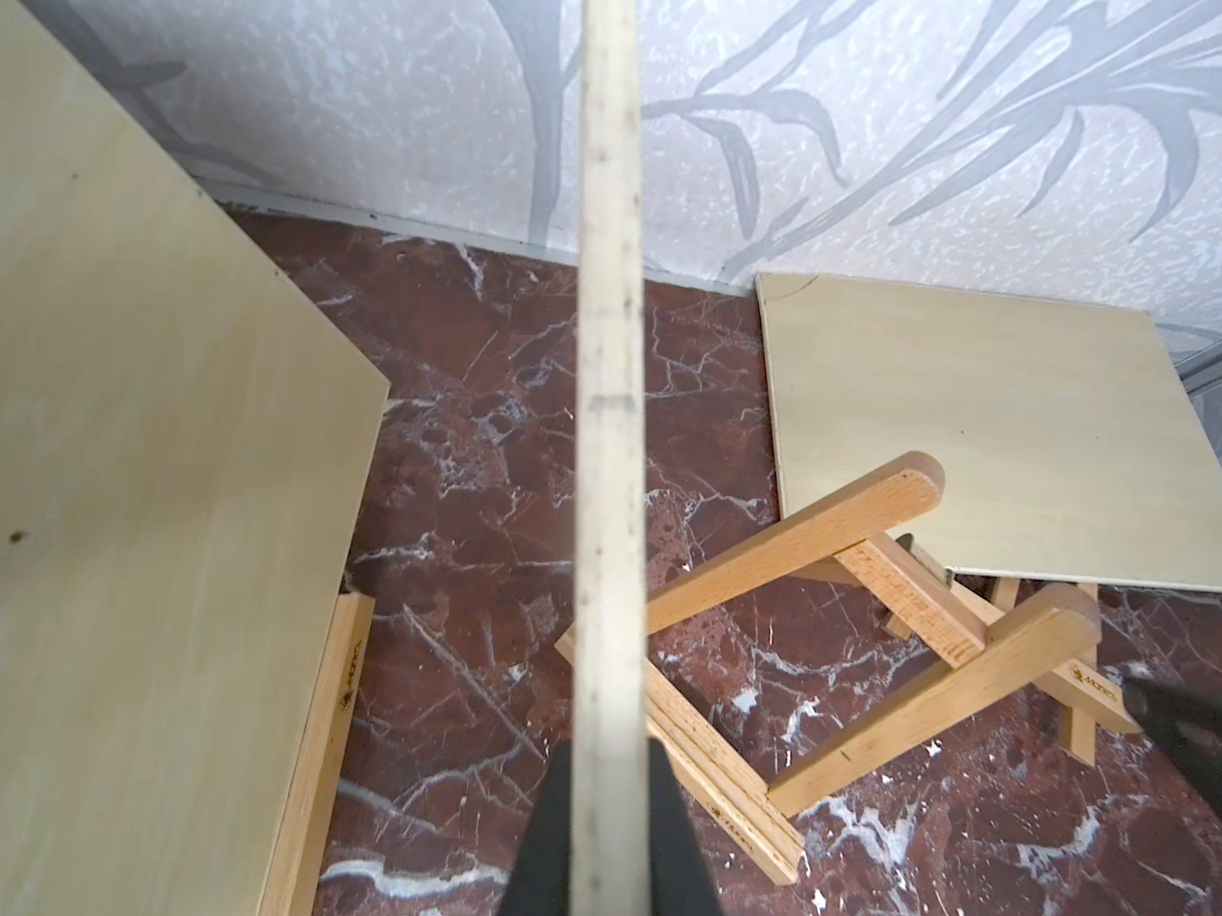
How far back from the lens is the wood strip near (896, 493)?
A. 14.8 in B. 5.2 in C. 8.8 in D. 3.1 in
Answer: C.
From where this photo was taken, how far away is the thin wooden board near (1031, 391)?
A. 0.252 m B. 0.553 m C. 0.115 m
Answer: B.
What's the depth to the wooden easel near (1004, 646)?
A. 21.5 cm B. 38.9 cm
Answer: A.
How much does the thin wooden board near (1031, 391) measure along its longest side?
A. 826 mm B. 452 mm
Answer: B.
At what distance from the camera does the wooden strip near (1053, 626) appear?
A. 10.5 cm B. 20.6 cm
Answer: B.
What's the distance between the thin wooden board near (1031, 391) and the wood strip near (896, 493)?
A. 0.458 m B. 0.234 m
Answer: A.
